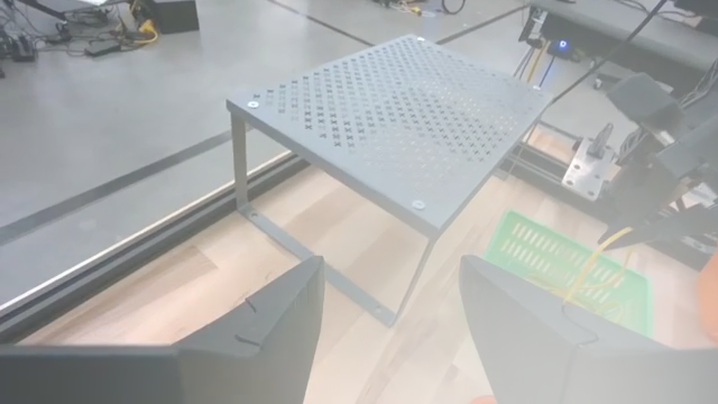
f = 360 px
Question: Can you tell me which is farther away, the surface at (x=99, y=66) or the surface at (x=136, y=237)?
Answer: The surface at (x=99, y=66)

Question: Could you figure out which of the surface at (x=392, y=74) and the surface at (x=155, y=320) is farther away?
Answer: The surface at (x=392, y=74)

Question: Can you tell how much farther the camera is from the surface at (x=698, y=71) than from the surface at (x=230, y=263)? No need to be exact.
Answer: Around 12 inches

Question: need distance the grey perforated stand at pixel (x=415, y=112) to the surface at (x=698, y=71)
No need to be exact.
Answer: Around 25 inches

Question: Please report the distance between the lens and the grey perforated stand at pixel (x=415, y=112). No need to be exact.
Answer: Around 14 inches

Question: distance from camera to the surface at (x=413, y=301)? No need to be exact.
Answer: Around 14 inches

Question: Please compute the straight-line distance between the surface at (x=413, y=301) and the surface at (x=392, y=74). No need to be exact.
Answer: Around 9 inches

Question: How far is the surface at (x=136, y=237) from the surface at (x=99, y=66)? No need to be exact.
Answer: Around 97 inches

